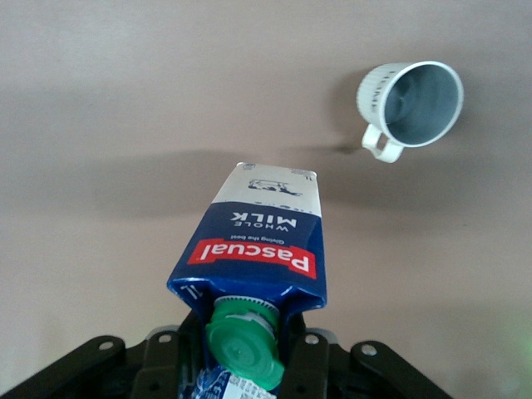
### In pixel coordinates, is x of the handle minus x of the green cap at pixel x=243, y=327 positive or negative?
positive

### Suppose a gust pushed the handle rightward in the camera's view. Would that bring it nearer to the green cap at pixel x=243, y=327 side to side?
no

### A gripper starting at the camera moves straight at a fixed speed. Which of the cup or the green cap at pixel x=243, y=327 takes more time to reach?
the cup

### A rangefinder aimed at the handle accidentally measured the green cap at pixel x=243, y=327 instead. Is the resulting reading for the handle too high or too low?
too low

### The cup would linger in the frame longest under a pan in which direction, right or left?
right

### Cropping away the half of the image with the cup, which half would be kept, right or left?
left

